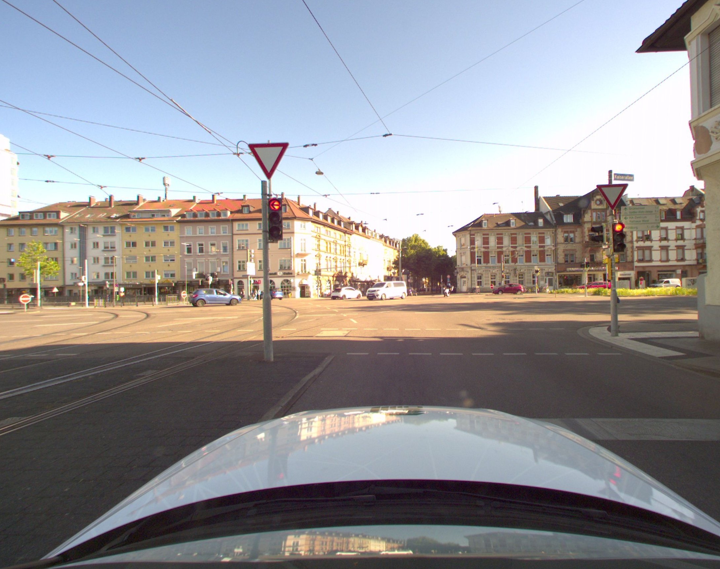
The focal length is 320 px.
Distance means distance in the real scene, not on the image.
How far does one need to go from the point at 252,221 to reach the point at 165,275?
18.8m

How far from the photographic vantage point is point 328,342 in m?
8.33

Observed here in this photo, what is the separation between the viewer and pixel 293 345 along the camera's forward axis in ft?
26.7

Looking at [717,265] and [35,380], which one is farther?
[717,265]

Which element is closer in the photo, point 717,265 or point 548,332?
point 717,265

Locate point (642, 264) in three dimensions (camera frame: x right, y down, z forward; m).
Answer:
(50.02, -3.57, 51.95)

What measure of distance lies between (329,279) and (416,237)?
2087 cm

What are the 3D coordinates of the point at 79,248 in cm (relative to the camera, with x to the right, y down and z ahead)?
(-5042, -654, 6408)

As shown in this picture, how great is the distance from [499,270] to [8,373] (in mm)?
57996

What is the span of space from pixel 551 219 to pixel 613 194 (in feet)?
181

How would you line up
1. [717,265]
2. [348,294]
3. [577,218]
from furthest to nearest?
[577,218] > [348,294] > [717,265]

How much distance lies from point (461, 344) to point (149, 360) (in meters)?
6.89

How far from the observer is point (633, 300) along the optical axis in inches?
831

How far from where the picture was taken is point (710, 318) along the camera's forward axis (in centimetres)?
662

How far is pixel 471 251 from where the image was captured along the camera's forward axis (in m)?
55.7

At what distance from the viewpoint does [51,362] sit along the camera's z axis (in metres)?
7.22

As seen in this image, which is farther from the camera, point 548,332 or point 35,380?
point 548,332

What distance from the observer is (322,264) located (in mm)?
64611

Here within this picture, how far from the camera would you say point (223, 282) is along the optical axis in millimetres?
60006

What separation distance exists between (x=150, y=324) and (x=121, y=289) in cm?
5601

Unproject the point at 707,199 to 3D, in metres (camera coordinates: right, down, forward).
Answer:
(8.07, -1.96, 6.66)

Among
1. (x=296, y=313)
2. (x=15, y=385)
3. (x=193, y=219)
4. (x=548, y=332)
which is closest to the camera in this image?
(x=15, y=385)

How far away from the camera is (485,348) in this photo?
7397 millimetres
